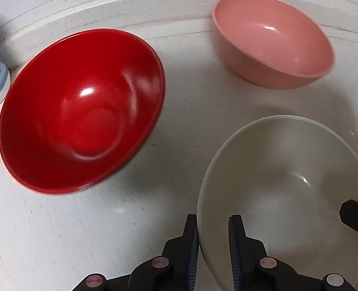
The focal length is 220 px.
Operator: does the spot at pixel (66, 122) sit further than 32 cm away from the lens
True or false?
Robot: false
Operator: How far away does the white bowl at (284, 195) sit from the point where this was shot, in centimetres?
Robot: Depth: 15.2 cm.
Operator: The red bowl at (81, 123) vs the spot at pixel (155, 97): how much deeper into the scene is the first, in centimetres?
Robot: The red bowl at (81, 123) is 3.8 cm farther back.
